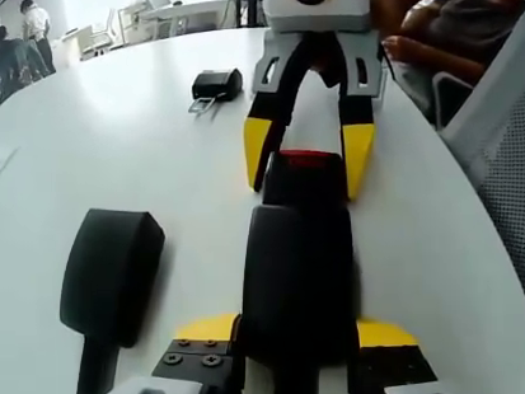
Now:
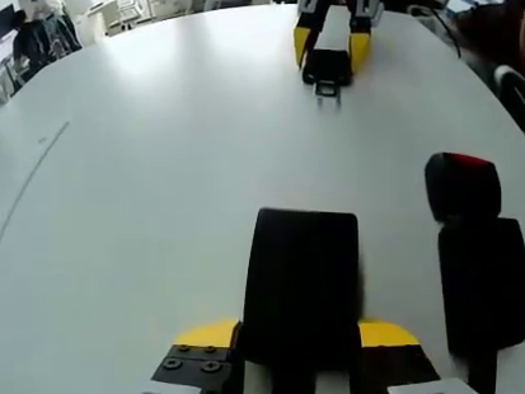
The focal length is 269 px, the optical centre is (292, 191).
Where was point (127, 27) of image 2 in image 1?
[100, 53]
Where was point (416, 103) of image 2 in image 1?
hidden
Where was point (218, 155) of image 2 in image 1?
[102, 170]
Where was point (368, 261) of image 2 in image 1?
[179, 253]
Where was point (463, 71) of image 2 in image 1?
hidden
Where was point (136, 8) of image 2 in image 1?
[109, 34]
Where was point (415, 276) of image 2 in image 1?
[219, 270]
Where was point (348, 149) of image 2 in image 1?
[200, 158]
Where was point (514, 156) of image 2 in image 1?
[400, 152]
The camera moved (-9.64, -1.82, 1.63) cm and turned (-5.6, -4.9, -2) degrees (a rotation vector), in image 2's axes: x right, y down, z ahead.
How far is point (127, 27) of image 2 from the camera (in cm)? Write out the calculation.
In image 1: (100, 53)
Lens distortion: too large to triangulate
Estimated depth ≈ 240.1 cm
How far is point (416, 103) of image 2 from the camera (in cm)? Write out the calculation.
In image 1: hidden, so can't triangulate
Estimated depth ≈ 23.3 cm
